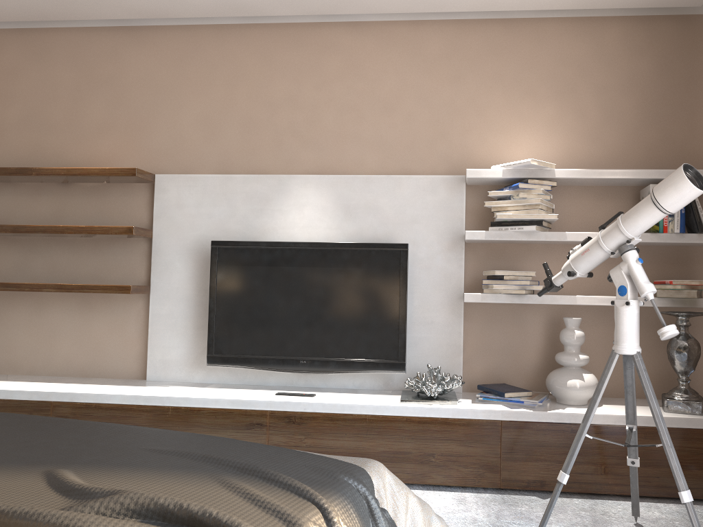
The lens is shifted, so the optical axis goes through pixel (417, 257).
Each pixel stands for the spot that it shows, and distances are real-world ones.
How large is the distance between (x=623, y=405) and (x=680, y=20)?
83.5 inches

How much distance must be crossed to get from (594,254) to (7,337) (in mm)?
3428

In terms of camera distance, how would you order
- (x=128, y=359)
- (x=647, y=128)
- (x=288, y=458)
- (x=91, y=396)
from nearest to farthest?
1. (x=288, y=458)
2. (x=91, y=396)
3. (x=647, y=128)
4. (x=128, y=359)

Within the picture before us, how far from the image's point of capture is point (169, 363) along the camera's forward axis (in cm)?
347

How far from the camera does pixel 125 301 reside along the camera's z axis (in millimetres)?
3558

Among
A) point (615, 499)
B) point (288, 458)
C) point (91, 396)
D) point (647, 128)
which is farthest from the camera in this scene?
point (647, 128)

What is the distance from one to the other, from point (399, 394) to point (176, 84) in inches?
88.6

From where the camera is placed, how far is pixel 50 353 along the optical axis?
3.58 metres

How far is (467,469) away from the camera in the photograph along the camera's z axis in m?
2.88

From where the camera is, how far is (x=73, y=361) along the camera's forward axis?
141 inches

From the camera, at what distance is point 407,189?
11.1 feet

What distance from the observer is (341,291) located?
3254mm

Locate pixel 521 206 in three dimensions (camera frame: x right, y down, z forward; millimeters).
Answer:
(536, -262, 3124)

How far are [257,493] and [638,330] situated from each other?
5.29 ft

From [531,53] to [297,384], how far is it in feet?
7.50

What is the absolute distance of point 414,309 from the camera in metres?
3.35

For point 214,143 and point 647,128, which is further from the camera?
point 214,143

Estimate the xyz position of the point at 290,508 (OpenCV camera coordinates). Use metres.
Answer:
(-0.21, 0.42, 1.01)

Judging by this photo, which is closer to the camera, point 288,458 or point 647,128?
point 288,458

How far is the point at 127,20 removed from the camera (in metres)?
3.65

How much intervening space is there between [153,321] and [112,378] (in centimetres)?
43

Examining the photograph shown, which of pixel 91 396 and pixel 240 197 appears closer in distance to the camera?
pixel 91 396

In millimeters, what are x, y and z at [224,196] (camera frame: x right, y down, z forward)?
(-1115, -352, 3489)
